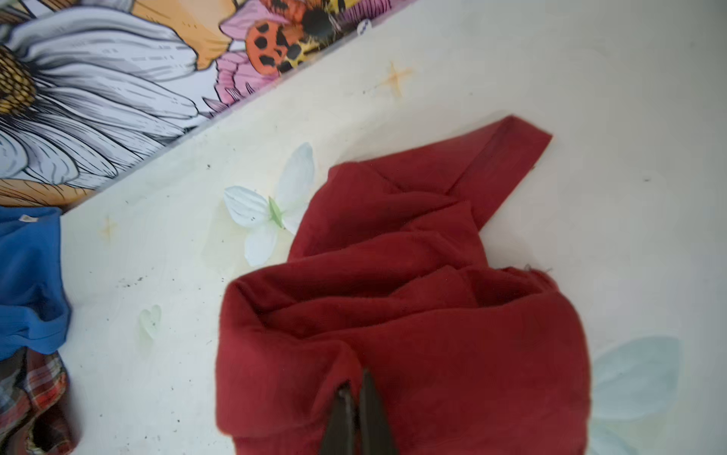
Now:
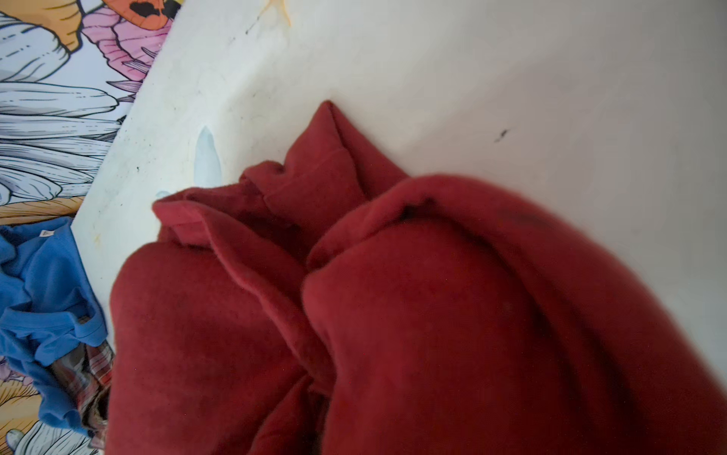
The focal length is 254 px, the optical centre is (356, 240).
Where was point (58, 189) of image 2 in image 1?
[74, 176]
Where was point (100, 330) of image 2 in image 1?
[58, 336]
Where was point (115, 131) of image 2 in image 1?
[175, 136]
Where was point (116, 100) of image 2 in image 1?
[197, 112]
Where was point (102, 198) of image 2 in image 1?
[137, 189]
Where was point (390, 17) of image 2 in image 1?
[471, 105]
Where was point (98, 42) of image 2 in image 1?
[220, 70]
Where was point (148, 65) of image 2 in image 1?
[242, 95]
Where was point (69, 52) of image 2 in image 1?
[195, 70]
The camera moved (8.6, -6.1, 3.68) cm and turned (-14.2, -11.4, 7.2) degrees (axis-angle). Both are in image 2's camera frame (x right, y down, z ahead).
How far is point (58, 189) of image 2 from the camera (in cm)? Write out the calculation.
In image 1: (74, 176)
Lens distortion: small
Corrected for the turn = (74, 176) rotated by (14.2, 11.4, -7.2) degrees = (144, 152)
Shift in x = 144 − 58 = 86 px
Pixels from centre = 144 − 356 = -212 px
Depth = (focal length × move right − pixels from centre × move ahead) / shift = (254 × 8.6 − (-212) × 3.68) / 86 = (2184.4 − (-780.16)) / 86 = 2964.56 / 86 = 34.5 cm
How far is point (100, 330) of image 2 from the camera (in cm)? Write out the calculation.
In image 1: (58, 336)
Lens distortion: small
Corrected for the turn = (58, 336) rotated by (14.2, 11.4, -7.2) degrees = (177, 284)
Shift in x = 177 − 100 = 77 px
Pixels from centre = 177 − 356 = -179 px
Depth = (focal length × move right − pixels from centre × move ahead) / shift = (254 × 8.6 − (-179) × 3.68) / 77 = (2184.4 − (-658.72)) / 77 = 2843.12 / 77 = 36.9 cm
